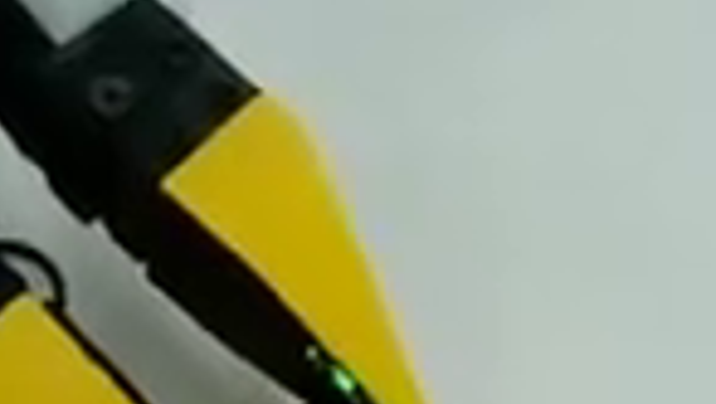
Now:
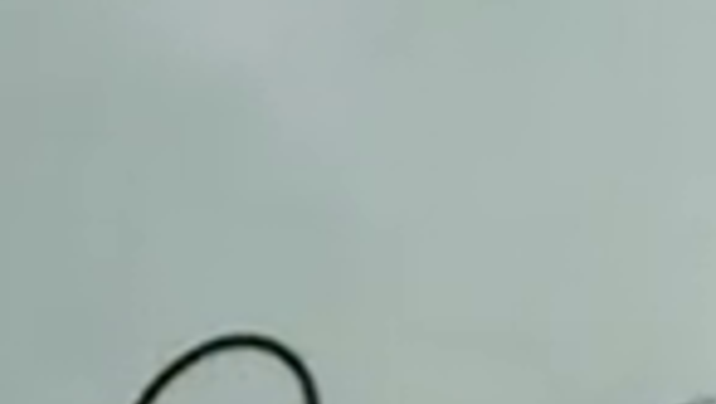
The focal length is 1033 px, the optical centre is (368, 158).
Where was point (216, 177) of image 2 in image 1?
hidden
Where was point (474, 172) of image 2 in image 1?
hidden
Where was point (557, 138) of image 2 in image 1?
[364, 169]
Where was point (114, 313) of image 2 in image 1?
out of view
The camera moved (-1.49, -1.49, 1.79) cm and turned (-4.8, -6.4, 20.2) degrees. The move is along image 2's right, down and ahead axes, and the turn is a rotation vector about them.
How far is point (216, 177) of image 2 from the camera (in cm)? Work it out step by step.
In image 1: hidden, so can't triangulate
Depth ≈ 22.2 cm
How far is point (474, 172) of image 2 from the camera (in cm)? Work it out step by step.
In image 1: hidden, so can't triangulate
Depth ≈ 18.9 cm
